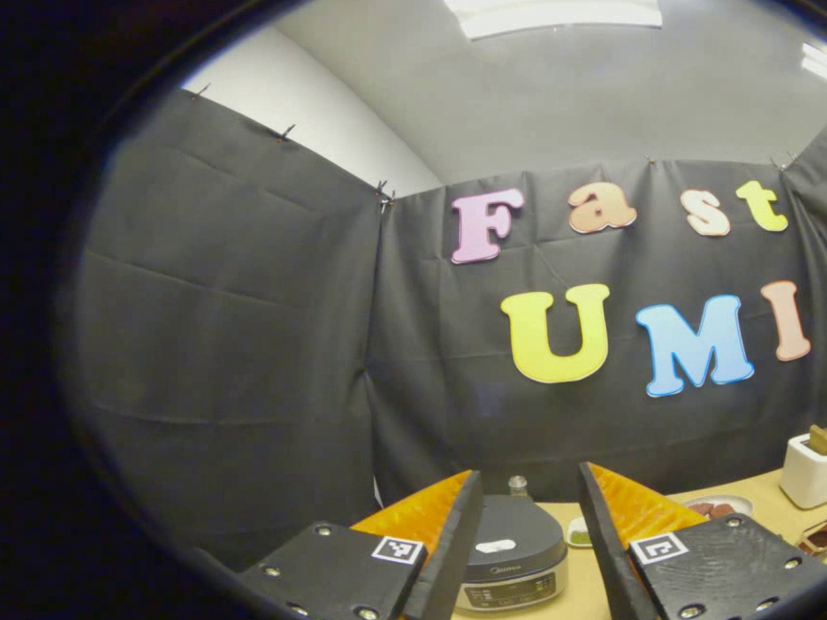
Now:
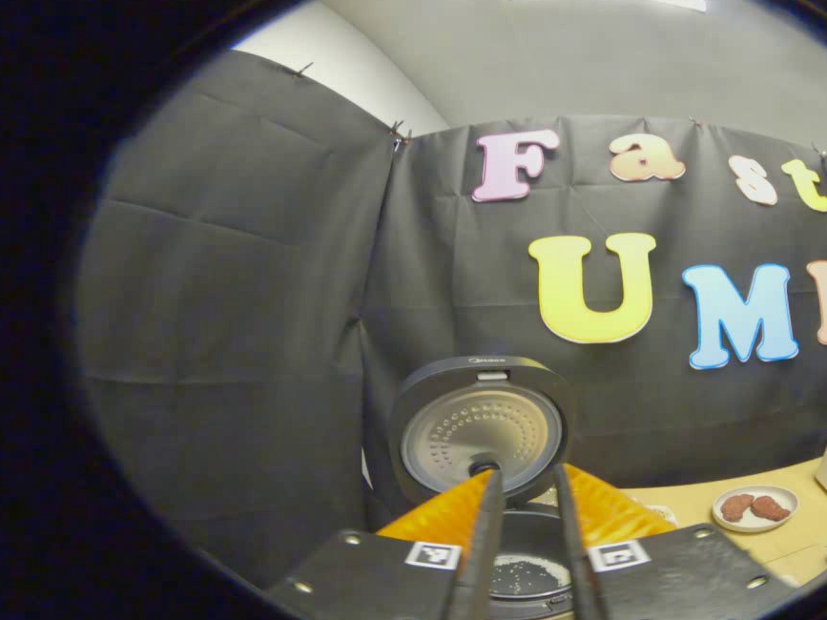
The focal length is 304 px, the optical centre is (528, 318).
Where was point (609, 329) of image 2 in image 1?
[572, 370]
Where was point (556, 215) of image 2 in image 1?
[523, 271]
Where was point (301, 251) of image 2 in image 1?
[311, 314]
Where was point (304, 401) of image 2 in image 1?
[324, 438]
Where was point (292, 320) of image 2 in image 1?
[309, 373]
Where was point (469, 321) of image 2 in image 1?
[456, 370]
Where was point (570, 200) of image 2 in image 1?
[535, 257]
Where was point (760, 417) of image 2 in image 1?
[722, 434]
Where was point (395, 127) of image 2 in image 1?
[380, 188]
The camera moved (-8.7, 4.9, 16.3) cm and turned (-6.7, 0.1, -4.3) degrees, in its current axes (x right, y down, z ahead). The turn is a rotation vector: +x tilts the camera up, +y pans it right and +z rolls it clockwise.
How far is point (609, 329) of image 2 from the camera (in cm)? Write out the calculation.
Same point in image 1: (572, 370)
Lens distortion: too large to triangulate
Depth ≈ 76.9 cm
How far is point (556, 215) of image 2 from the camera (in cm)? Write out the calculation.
Same point in image 1: (523, 271)
Lens distortion: too large to triangulate
Depth ≈ 87.4 cm
